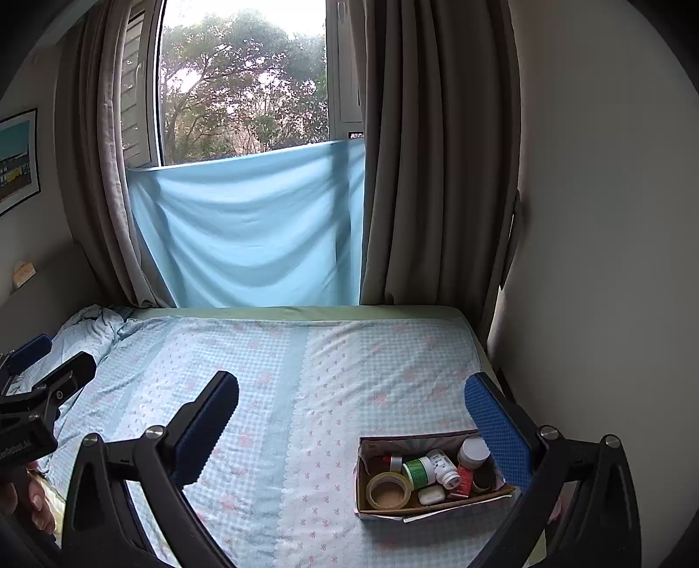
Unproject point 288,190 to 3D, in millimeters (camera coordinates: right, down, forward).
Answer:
(-253, -449, 1030)

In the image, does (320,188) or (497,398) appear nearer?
(497,398)

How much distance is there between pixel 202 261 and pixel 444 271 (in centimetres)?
113.5

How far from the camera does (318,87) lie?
2.698ft

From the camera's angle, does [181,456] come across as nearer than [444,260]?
Yes

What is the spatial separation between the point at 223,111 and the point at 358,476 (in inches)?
53.45

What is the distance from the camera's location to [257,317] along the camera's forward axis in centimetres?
100.4

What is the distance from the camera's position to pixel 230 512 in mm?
414

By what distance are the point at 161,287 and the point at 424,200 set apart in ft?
4.527

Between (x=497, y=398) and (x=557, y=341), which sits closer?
(x=497, y=398)

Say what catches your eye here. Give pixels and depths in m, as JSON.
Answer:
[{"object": "green-labelled bottle", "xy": [418, 472], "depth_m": 0.452}, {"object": "bed", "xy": [305, 371], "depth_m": 0.789}, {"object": "tape roll", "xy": [388, 490], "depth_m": 0.476}, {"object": "white-capped jar", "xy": [473, 452], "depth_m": 0.452}]

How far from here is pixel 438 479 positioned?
438mm

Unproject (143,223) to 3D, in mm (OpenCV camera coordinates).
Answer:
(-1066, -385, 1039)

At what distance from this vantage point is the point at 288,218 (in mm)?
1094

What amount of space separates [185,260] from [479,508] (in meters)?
1.532

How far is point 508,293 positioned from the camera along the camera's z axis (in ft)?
2.951

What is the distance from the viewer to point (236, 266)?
3.976 feet

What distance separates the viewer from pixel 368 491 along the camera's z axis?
1.466 feet
